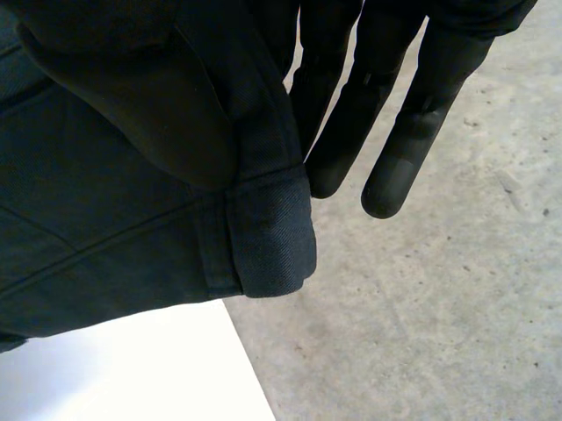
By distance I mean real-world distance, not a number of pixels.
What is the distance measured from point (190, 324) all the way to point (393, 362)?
1.200ft

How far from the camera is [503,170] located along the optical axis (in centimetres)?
57.7

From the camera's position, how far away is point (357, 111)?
13.5 centimetres

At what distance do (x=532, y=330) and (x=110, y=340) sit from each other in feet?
2.08

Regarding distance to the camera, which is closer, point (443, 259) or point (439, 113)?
point (439, 113)

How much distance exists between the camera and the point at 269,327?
687 mm

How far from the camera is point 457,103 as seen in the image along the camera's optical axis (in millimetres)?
603

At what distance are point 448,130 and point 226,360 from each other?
571 millimetres

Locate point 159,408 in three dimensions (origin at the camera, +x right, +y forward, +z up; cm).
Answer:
(-15.1, 43.7, -25.6)

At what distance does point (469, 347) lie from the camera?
0.58 m

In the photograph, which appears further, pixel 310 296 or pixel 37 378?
pixel 310 296

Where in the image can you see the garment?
(271, 228)

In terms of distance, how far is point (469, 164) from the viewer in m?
0.59

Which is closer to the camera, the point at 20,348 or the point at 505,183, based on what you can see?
the point at 20,348

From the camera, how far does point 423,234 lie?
610 millimetres

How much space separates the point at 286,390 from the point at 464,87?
652 millimetres

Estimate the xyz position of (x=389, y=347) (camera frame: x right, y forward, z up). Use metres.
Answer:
(0.201, 0.619, -0.253)

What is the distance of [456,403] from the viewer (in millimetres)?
583
